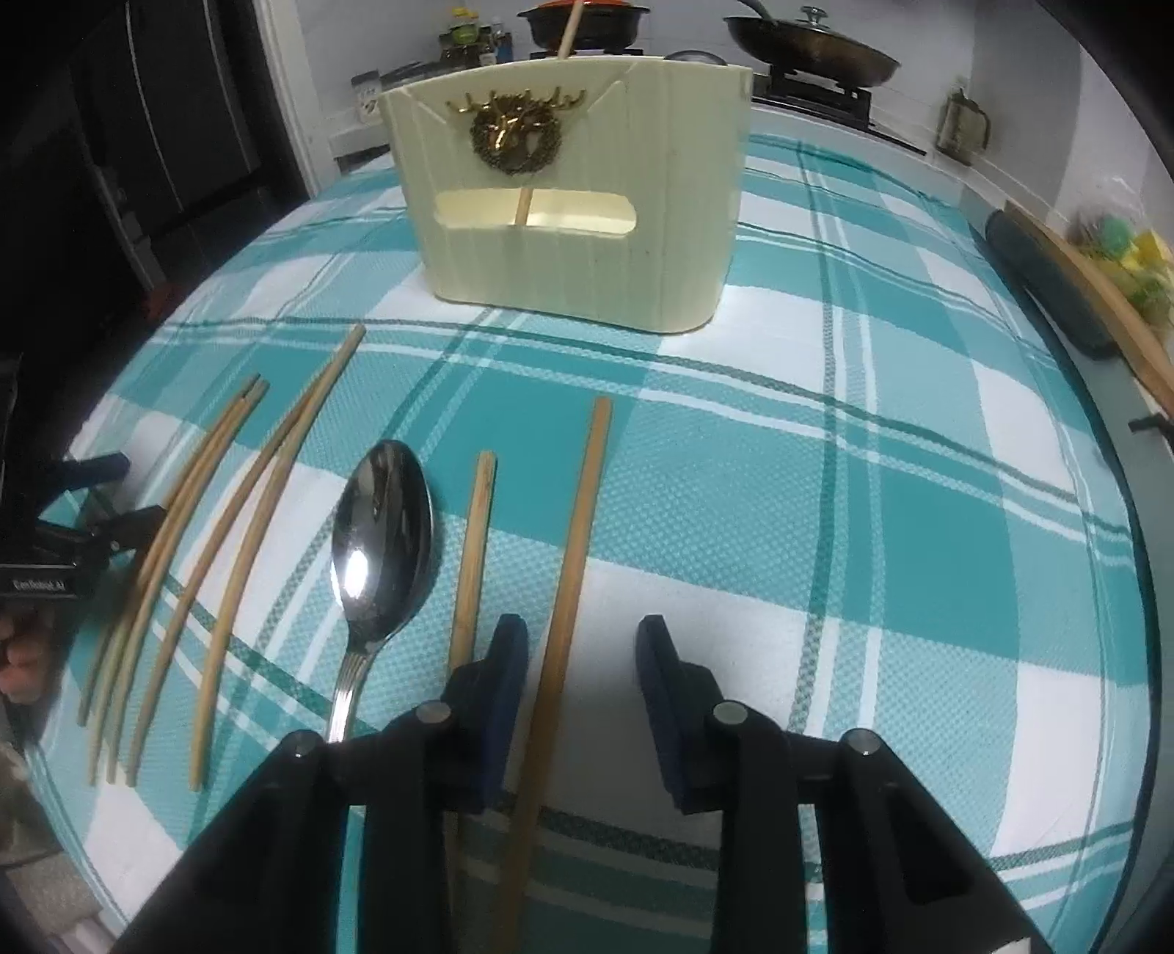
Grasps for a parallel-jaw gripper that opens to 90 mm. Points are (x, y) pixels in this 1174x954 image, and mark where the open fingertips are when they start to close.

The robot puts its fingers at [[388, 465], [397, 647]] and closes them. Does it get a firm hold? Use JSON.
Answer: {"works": false, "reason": "slips"}

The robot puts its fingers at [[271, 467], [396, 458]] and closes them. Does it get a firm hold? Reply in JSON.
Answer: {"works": false, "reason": "finger_hits_object"}

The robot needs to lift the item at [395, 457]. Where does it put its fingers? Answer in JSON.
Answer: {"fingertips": [[324, 545], [470, 548]]}

